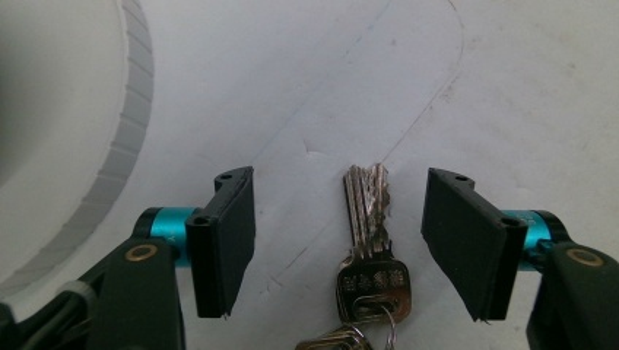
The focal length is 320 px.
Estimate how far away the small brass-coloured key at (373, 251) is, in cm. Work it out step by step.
Actual size ≈ 5.3 cm
Edge pixels: (373, 165), (373, 320)
Size in the image = 320 − 165 = 155 px
Depth = focal length × actual size / size in the image = 320 × 5.3 / 155 = 10.9 cm
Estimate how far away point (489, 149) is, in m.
0.12
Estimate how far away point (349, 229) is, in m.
0.11
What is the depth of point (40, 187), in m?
0.11
